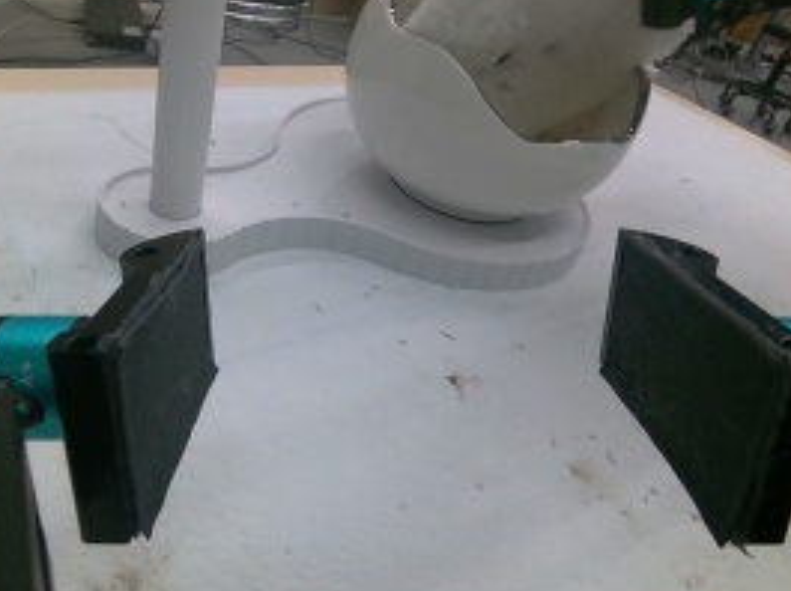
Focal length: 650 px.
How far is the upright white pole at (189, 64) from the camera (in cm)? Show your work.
Physical size: about 1.9 cm
Endpoints: (158, 62), (215, 66)
Apparent size = sqrt((215 - 158)^2 + (66 - 62)^2) = 57 px
Depth = focal length * physical size / apparent size = 650 * 1.9 / 57 = 21.7 cm
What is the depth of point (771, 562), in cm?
20.5
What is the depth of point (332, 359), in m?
0.23
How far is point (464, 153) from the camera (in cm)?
26.2
